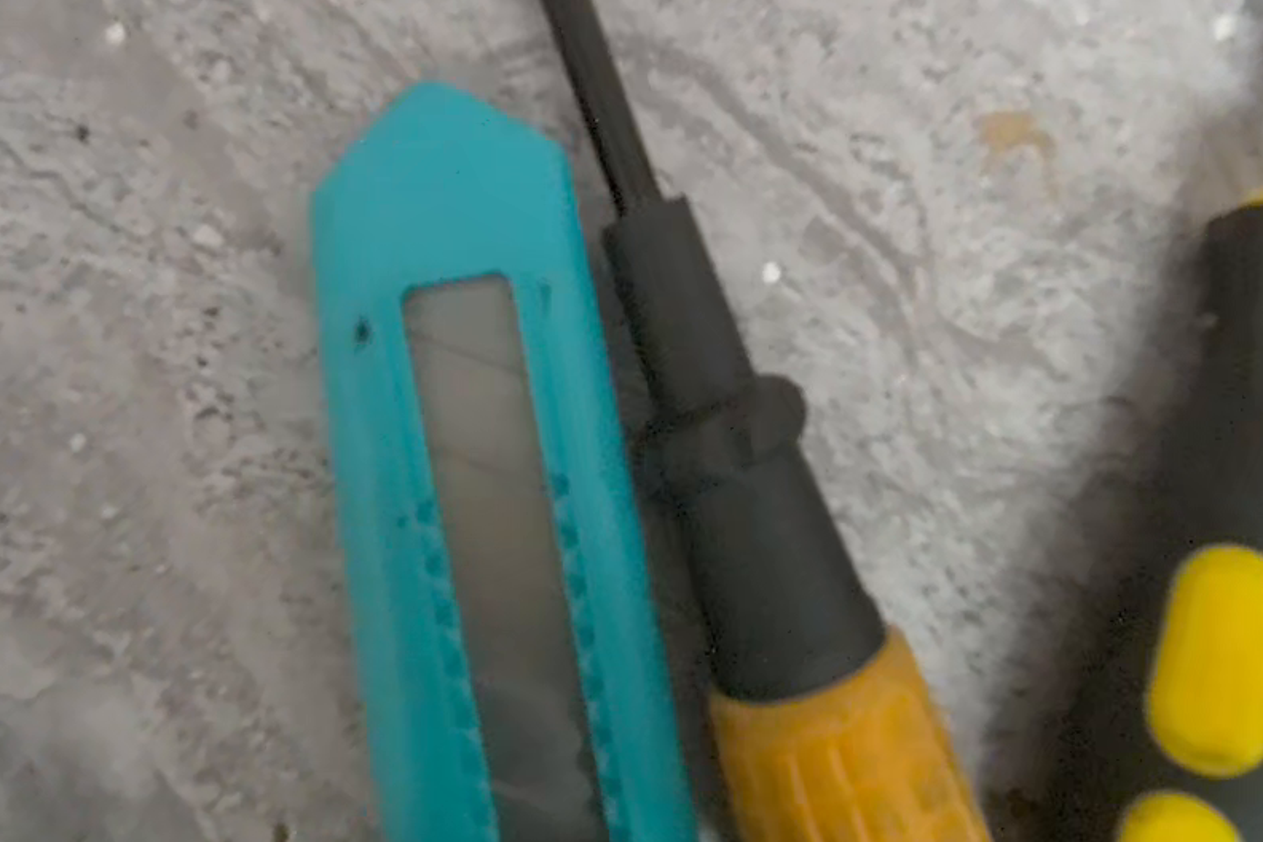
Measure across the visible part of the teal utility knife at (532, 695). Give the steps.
Physical size ≈ 2.7 cm
Edges: (367, 720), (666, 675)
Apparent size = sqrt((666 - 367)^2 + (720 - 675)^2) = 302 px
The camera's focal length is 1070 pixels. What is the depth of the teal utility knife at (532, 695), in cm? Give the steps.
Distance = focal length * physical size / apparent size = 1070 * 2.7 / 302 = 9.6 cm
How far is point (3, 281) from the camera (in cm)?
9.7
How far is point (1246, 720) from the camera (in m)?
0.096
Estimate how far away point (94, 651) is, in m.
0.100
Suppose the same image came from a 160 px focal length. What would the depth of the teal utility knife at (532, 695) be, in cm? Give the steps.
Distance = focal length * physical size / apparent size = 160 * 2.7 / 302 = 1.4 cm
